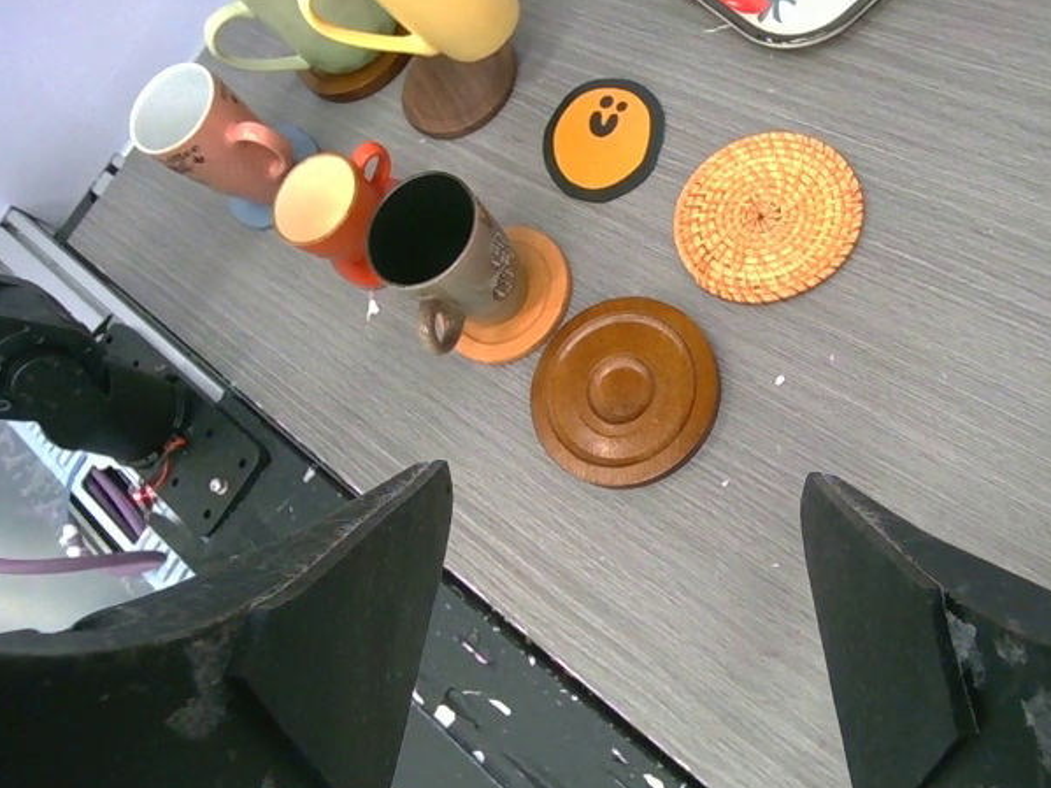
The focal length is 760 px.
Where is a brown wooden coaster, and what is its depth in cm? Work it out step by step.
Location: (627, 365)
Edge pixels: (556, 462), (694, 324)
Size in pixels = √((694 - 556)² + (462 - 324)²) = 195 px
Actual size ≈ 10.8 cm
Depth = focal length × actual size / size in pixels = 760 × 10.8 / 195 = 42.1 cm
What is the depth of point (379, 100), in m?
0.560
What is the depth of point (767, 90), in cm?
45.8
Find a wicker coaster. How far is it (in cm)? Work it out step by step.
Location: (771, 197)
Edge pixels: (682, 260), (853, 175)
Size in pixels = √((853 - 682)² + (260 - 175)²) = 191 px
Actual size ≈ 10.5 cm
Depth = focal length × actual size / size in pixels = 760 × 10.5 / 191 = 41.8 cm
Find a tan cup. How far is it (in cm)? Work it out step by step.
Location: (193, 127)
Edge pixels: (189, 175), (236, 97)
Size in pixels = √((236 - 189)² + (175 - 97)²) = 91 px
Actual size ≈ 6.0 cm
Depth = focal length × actual size / size in pixels = 760 × 6.0 / 91 = 50.1 cm
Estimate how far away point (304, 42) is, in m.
0.531
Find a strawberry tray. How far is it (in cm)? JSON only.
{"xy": [807, 21], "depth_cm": 45.7}
